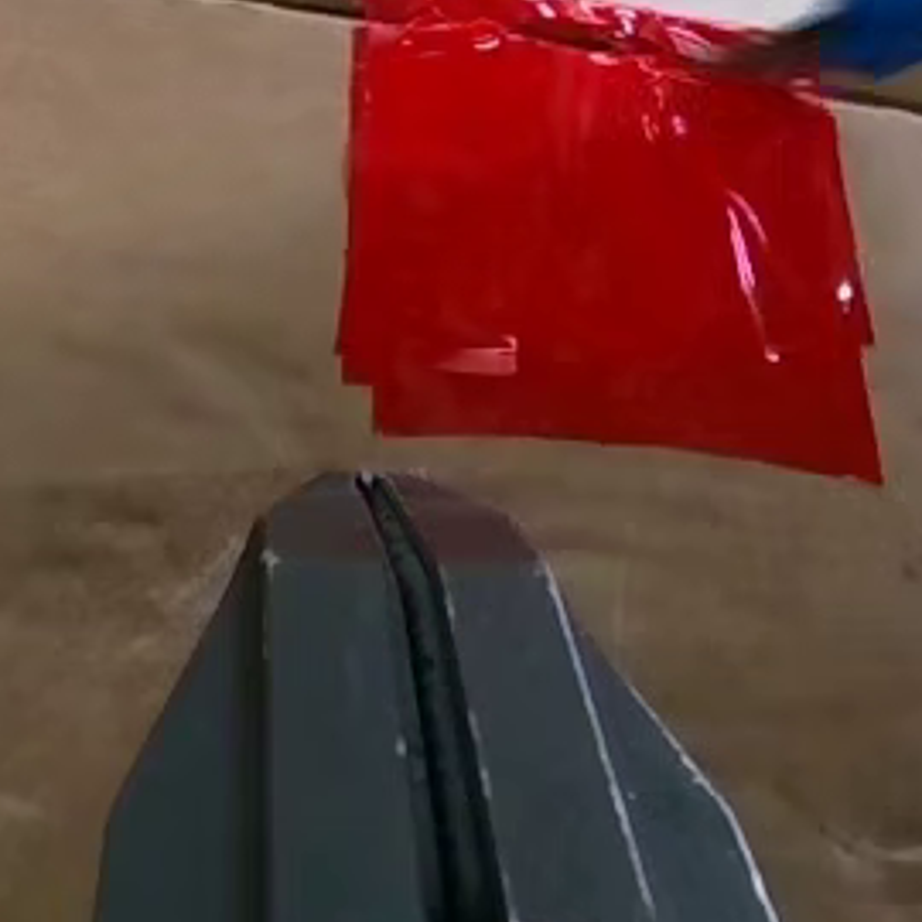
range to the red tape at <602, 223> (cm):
12.2
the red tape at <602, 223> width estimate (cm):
4.8
